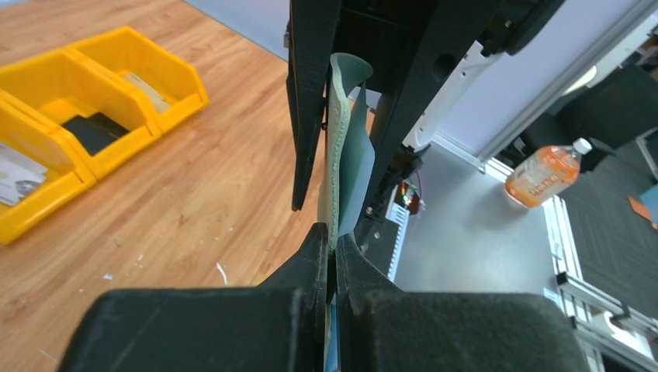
est. distance the spot at pixel (100,204) to the spot at pixel (104,178) (inches) = 2
further back: the spot at pixel (100,204) or the spot at pixel (393,182) = spot at pixel (393,182)
sensor-to-spot at pixel (104,178) distance (inches) = 19
the spot at pixel (78,89) to the spot at pixel (65,145) straight line (inches) = 7
the spot at pixel (65,145) or the spot at pixel (621,234) farther away = spot at pixel (621,234)
camera range to the spot at pixel (471,223) (inches) = 29
the spot at pixel (78,89) depth from viewpoint (inches) = 21
